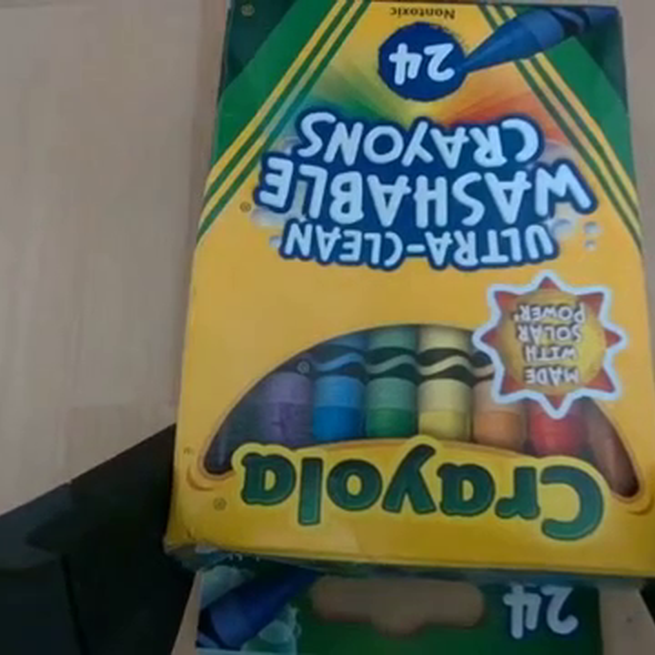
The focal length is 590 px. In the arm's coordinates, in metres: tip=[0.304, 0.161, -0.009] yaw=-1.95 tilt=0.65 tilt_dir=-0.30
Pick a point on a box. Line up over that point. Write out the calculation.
Box: at (417, 273)
Going straight down, the gripper lands at: (401, 431)
Gap right in the image: about 0.002 m
Gap up in the image: about 0.021 m
Image right, in the arm's axes = (cos(yaw), sin(yaw)) = (cos(-1.95), sin(-1.95)) = (-0.370, -0.929)
Image up, in the arm's axes = (-sin(yaw), cos(yaw)) = (0.929, -0.370)
Move = gap right * image right + gap up * image up = 0.002 * (-0.370, -0.929) + 0.021 * (0.929, -0.370) = (0.019, -0.010) m
Goal = tip + move = (0.304, 0.161) + (0.019, -0.010) = (0.323, 0.151) m
Length of the move = sqrt(0.019^2 + (-0.010)^2) = 0.021 m
Lined up to begin with (within 0.02 m)? 0.021 >= 0.02, so no
